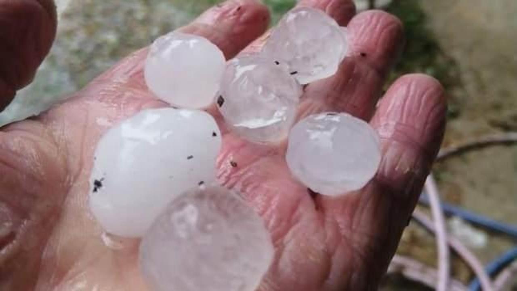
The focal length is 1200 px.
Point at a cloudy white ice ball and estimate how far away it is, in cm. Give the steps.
Pixel: (150, 166)
Endpoints: (94, 216), (211, 115)
Apparent span = √((211 − 94)² + (216 − 115)²) = 155 px
Physical span ≈ 4.0 cm
Depth = focal length × physical span / apparent span = 1200 × 4.0 / 155 = 31.0 cm
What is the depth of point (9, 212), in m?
0.306
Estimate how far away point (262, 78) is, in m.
0.343
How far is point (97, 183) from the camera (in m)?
0.312
